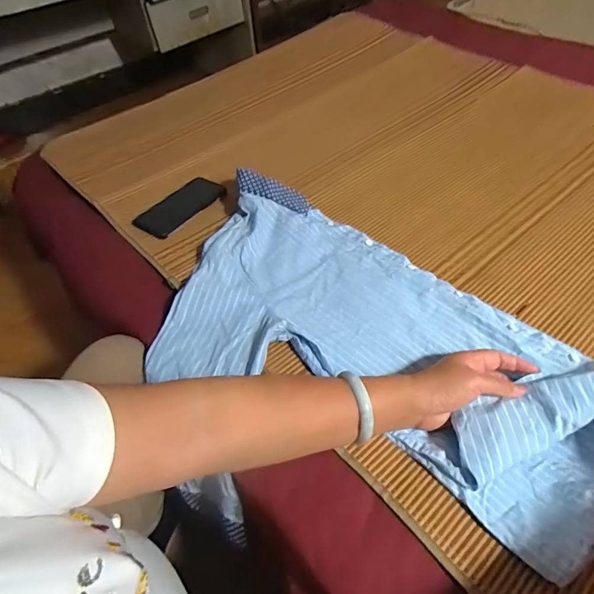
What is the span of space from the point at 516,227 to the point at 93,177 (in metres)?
0.776

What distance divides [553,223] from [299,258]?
40.4cm

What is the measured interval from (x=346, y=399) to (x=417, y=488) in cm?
12.0

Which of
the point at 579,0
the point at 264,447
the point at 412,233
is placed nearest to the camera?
the point at 264,447

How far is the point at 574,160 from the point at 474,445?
61.6cm

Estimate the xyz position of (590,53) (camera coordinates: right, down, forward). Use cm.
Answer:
(70.9, -58.9, 99.0)

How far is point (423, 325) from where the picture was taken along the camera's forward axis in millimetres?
536

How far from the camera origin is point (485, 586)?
14.14 inches

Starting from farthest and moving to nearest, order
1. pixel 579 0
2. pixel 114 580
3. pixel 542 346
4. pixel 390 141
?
pixel 579 0, pixel 390 141, pixel 542 346, pixel 114 580

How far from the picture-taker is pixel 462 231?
25.68 inches

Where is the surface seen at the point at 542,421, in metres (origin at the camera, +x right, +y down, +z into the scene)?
(0.246, 0.125, 0.411)

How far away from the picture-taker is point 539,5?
4.357 ft

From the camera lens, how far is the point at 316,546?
412mm

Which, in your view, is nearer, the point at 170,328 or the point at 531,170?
the point at 170,328

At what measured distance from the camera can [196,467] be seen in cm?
34.5

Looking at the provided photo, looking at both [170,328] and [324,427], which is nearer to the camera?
[324,427]

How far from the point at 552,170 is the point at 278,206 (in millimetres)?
501

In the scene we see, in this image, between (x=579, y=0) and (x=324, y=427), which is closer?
(x=324, y=427)

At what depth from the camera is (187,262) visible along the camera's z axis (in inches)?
25.14

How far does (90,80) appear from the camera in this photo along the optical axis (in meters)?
2.035

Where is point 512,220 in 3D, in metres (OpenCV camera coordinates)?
(0.346, -0.123, 0.657)

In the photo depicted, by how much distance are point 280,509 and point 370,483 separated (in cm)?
10.3

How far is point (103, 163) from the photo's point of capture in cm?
86.2
